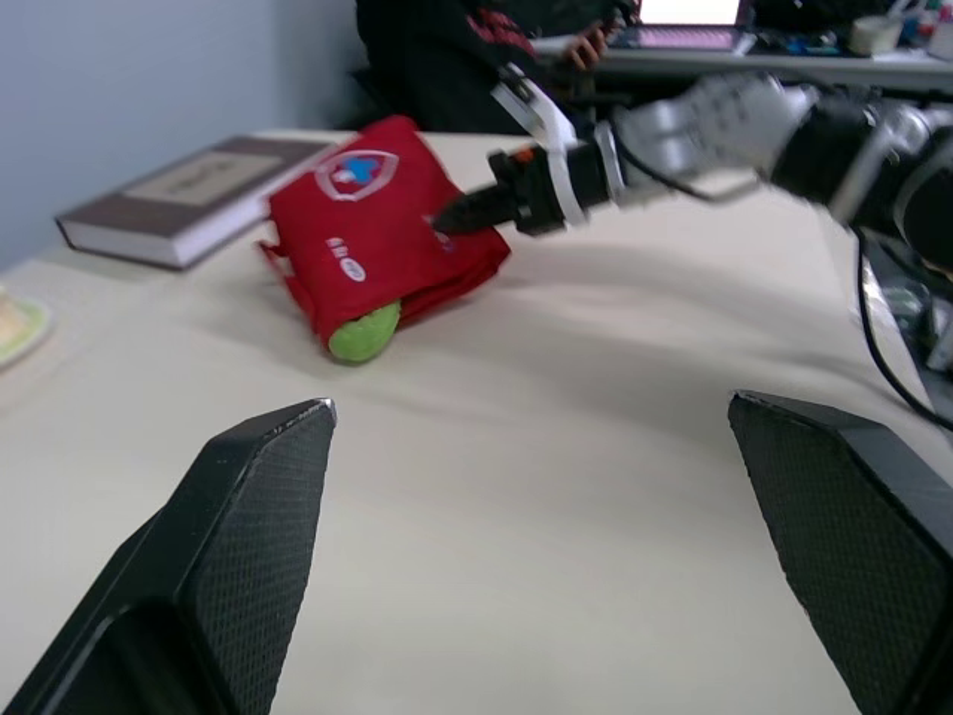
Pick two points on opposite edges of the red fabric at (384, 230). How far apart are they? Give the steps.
Actual span ≈ 15.0 cm
Edges: (290, 292), (455, 186)
Apparent span = √((455 − 290)² + (292 − 186)²) = 196 px
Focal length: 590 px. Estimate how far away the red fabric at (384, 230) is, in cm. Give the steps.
Depth = focal length × actual span / apparent span = 590 × 15.0 / 196 = 45.2 cm
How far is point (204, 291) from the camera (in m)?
0.502
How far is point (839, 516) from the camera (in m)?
0.073
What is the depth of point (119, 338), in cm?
45.1
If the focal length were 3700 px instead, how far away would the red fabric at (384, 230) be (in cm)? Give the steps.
Depth = focal length × actual span / apparent span = 3700 × 15.0 / 196 = 283.2 cm
